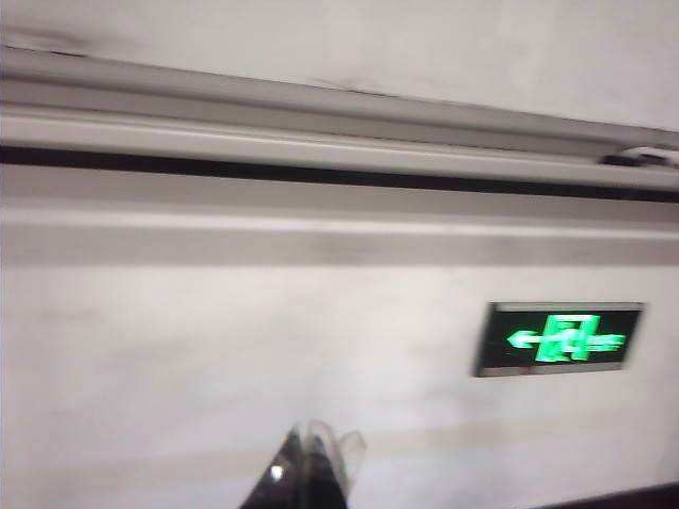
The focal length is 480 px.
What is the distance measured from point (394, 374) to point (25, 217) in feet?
1.158

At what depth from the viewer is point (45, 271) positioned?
0.378m

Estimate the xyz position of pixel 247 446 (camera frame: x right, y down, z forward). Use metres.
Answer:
(-0.092, 0.192, 0.488)

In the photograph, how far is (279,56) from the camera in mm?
358

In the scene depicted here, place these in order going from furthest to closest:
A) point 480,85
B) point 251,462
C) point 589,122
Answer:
point 251,462 > point 589,122 > point 480,85

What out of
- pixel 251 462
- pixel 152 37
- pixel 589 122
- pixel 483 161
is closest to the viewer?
pixel 152 37

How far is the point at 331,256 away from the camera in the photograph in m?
0.432

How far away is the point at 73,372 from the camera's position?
41.3cm

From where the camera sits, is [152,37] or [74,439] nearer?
[152,37]

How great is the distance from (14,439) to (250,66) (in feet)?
1.220

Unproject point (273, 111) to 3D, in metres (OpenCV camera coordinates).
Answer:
(-0.049, -0.107, 0.366)

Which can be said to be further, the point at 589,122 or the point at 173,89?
the point at 589,122

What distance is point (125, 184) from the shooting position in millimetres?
370

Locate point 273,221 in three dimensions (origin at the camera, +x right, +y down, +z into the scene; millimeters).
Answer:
(-55, -28, 408)

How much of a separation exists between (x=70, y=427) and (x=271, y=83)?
342 millimetres

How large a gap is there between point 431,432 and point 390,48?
15.98 inches

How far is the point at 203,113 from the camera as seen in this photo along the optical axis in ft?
1.161

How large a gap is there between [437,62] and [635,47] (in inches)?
7.66

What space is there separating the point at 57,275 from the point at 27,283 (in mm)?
22

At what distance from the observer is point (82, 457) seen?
44.5 cm

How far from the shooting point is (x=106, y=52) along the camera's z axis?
0.329m

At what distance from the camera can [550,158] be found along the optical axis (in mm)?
440

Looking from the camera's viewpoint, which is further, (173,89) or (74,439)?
(74,439)
